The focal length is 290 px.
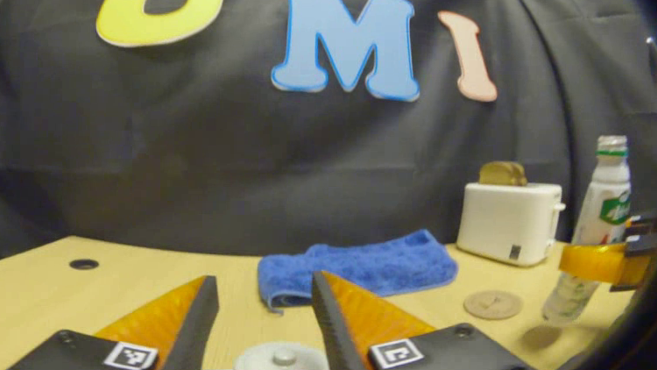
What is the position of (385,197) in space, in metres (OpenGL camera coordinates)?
(0.146, -0.038, -0.711)

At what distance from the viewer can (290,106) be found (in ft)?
1.970

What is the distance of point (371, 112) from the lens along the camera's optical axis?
2.184ft

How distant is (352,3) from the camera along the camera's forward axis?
602 mm

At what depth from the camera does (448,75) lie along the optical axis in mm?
720

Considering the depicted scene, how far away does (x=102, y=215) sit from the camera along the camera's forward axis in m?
0.506

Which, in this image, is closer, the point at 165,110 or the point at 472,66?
the point at 165,110

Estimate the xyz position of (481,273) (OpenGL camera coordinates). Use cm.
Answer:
(31.1, -20.0, -47.3)

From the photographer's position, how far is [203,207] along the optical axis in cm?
58.5

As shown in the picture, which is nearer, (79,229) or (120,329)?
(120,329)

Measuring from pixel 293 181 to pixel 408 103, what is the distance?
0.378 meters

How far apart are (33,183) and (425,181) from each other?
1030 mm

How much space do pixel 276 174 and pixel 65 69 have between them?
0.599m

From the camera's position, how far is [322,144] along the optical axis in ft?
2.102

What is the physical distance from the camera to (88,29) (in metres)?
0.386

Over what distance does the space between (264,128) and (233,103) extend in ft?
0.303
